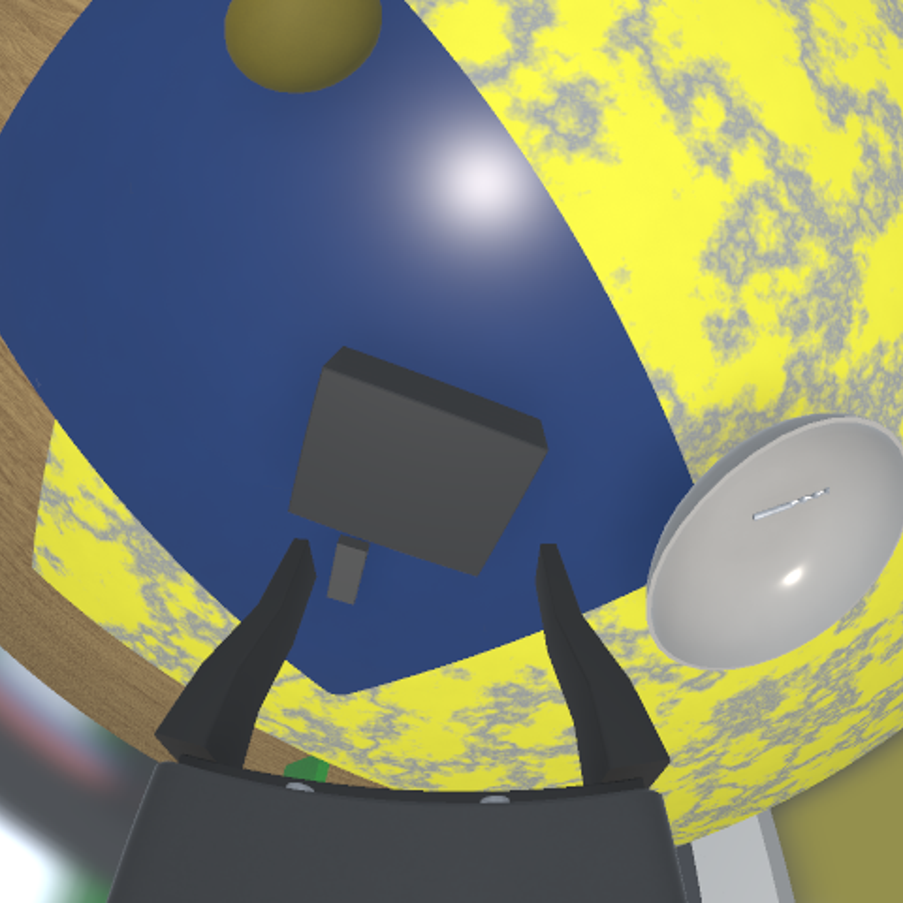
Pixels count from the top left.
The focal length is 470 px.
Q: Which direction, up or down in its own view, must the hand go to point right at the ball at (301, 40)?
A. up
B. down
A: A
Q: Which direction, up or down in its own view, must the hand go to point right at the bowl at (785, 555)?
A. up
B. down
A: B
Q: Which direction, up or down in its own view, must the hand go to point right at the block at (347, 569)?
A. up
B. down
A: B
Q: Which direction, up or down in its own view, must the hand go to point right at pixel (467, 757)?
A. down
B. up
A: A
Q: Which direction, up or down in its own view, must the hand go to point right at pixel (721, 32)?
A. down
B. up
A: B
Q: Which direction, up or down in its own view, must the hand go to point right at pixel (785, 646)?
A. up
B. down
A: B
Q: For the next grasp on the bowl at (785, 555), shift left or shift right?
A. right
B. left
A: A
Q: How much lateral travel brings the tool tip in line with the box at (412, 461)?
A: Left: 0.5 inches
